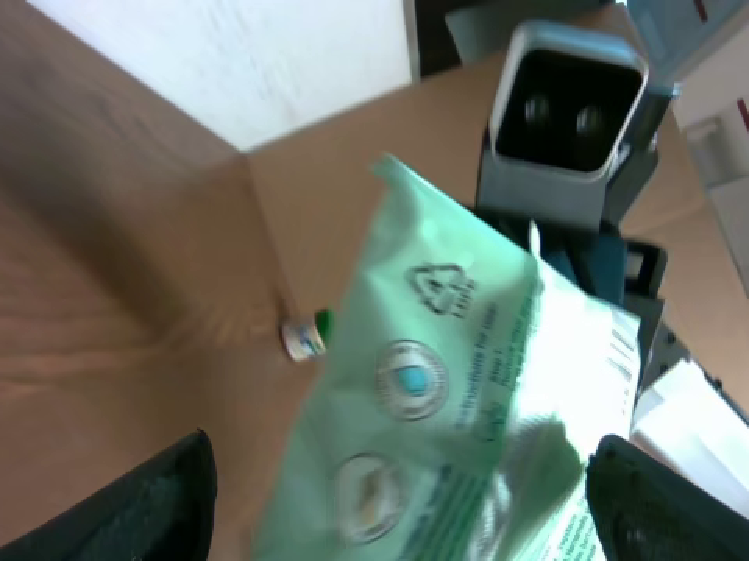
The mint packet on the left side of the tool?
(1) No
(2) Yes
1
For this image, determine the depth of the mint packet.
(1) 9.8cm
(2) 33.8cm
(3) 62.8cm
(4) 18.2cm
1
